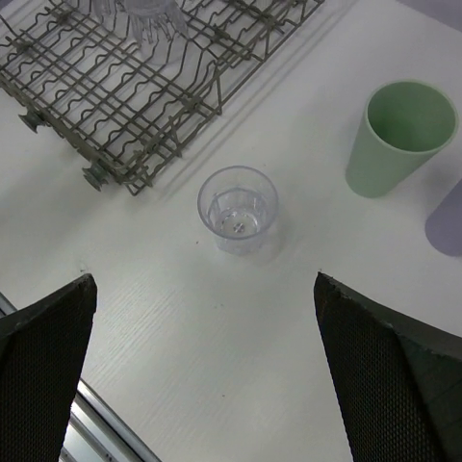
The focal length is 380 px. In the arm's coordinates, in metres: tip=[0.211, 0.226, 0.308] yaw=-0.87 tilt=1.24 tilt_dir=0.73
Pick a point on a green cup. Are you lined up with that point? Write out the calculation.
Green cup: at (409, 120)
Spot straight below the gripper: (227, 345)
Gap right in the picture ≈ 0.207 m
Gap up in the picture ≈ 0.226 m
Picture right, in the arm's axes = (cos(yaw), sin(yaw)) = (cos(-0.87), sin(-0.87)) = (0.645, -0.764)
Picture up, in the arm's axes = (-sin(yaw), cos(yaw)) = (0.764, 0.645)
Move = gap right × picture right + gap up × picture up = 0.207 × (0.645, -0.764) + 0.226 × (0.764, 0.645) = (0.306, -0.012) m
New position = tip + move = (0.211, 0.226) + (0.306, -0.012) = (0.517, 0.214) m
Distance to move = √(0.306² + (-0.012)²) = 0.306 m
Lined up (within 0.02 m)? 0.306 ≥ 0.02, so no
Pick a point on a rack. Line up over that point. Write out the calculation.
Rack: at (129, 110)
Spot straight below the gripper: (227, 345)
Gap right in the picture ≈ -0.132 m
Gap up in the picture ≈ 0.324 m
Picture right, in the arm's axes = (cos(yaw), sin(yaw)) = (cos(-0.87), sin(-0.87)) = (0.645, -0.764)
Picture up, in the arm's axes = (-sin(yaw), cos(yaw)) = (0.764, 0.645)
Move = gap right × picture right + gap up × picture up = -0.132 × (0.645, -0.764) + 0.324 × (0.764, 0.645) = (0.162, 0.310) m
New position = tip + move = (0.211, 0.226) + (0.162, 0.310) = (0.373, 0.536) m
Distance to move = √(0.162² + 0.310²) = 0.350 m
Lined up before moving (within 0.02 m)? 0.350 ≥ 0.02, so no
